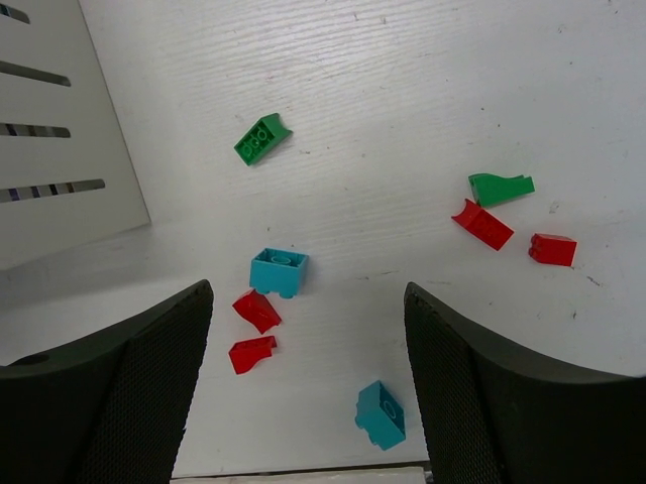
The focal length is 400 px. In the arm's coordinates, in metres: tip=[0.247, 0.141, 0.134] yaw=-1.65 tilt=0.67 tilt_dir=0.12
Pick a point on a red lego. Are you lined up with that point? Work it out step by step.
Red lego: at (478, 222)
Where the gripper would land if lowered straight down: (343, 230)
Offset right in the picture ≈ 0.085 m
Offset up in the picture ≈ 0.011 m
Picture right, in the arm's axes = (cos(yaw), sin(yaw)) = (cos(-1.65), sin(-1.65)) = (-0.079, -0.997)
Picture up, in the arm's axes = (-sin(yaw), cos(yaw)) = (0.997, -0.079)
Move = offset right × picture right + offset up × picture up = 0.085 × (-0.079, -0.997) + 0.011 × (0.997, -0.079) = (0.004, -0.086) m
New position = tip + move = (0.247, 0.141) + (0.004, -0.086) = (0.251, 0.055) m
Distance to move = √(0.004² + (-0.086)²) = 0.086 m
Lined up (within 0.02 m)? 0.086 ≥ 0.02, so no
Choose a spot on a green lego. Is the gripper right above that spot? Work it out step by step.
Green lego: at (267, 131)
Where the gripper would land if lowered straight down: (343, 230)
Offset right in the picture ≈ -0.046 m
Offset up in the picture ≈ 0.065 m
Picture right, in the arm's axes = (cos(yaw), sin(yaw)) = (cos(-1.65), sin(-1.65)) = (-0.079, -0.997)
Picture up, in the arm's axes = (-sin(yaw), cos(yaw)) = (0.997, -0.079)
Move = offset right × picture right + offset up × picture up = -0.046 × (-0.079, -0.997) + 0.065 × (0.997, -0.079) = (0.068, 0.041) m
New position = tip + move = (0.247, 0.141) + (0.068, 0.041) = (0.315, 0.182) m
Distance to move = √(0.068² + 0.041²) = 0.079 m
Lined up (within 0.02 m)? 0.079 ≥ 0.02, so no
